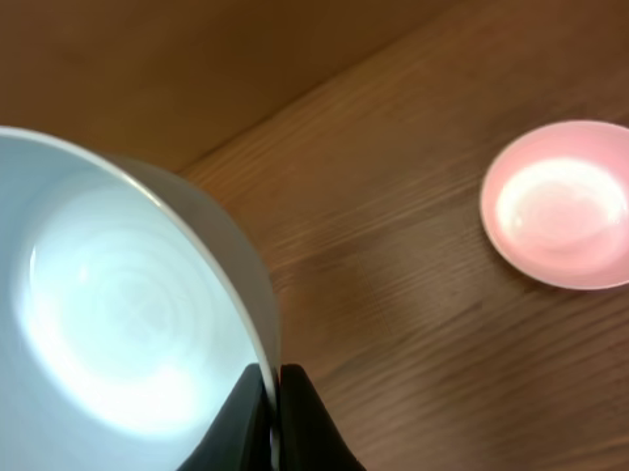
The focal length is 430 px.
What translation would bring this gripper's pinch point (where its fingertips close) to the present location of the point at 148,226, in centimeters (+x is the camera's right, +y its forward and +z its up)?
(-4.1, 3.3, 3.7)

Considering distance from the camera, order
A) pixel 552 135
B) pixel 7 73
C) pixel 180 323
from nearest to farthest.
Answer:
pixel 180 323
pixel 7 73
pixel 552 135

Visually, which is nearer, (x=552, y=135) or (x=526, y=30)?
(x=552, y=135)

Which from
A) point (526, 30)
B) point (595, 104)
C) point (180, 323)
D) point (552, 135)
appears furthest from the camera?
point (526, 30)

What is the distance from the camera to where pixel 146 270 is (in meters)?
0.13

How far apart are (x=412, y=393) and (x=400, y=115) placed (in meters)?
0.25

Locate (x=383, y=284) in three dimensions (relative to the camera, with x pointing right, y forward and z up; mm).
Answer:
(60, 386, -44)

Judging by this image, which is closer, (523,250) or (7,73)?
(7,73)

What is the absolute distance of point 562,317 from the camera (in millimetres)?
343

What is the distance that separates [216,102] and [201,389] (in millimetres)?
313

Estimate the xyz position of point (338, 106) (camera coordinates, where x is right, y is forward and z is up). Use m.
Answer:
(0.023, 0.429, 0.129)

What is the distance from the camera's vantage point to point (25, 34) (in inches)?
9.76

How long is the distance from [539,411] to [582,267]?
0.11m

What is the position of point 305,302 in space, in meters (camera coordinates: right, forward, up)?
(-0.009, 0.403, -0.064)

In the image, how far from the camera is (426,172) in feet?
1.29

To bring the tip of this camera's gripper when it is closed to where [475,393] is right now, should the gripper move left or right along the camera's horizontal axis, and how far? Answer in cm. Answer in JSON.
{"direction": "right", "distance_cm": 13.6}

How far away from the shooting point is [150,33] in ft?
0.95

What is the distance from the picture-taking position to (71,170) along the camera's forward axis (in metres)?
0.12

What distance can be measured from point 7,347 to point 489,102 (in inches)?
15.47

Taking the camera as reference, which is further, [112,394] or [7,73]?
[7,73]

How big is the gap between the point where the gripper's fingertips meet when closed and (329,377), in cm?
30.6

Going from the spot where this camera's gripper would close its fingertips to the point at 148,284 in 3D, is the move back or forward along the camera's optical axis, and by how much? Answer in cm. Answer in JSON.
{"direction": "forward", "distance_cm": 3.9}

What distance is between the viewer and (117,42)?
28.3cm

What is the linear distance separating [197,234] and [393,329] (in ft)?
1.05

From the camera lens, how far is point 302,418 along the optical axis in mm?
68

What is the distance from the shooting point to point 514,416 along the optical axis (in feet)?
1.12
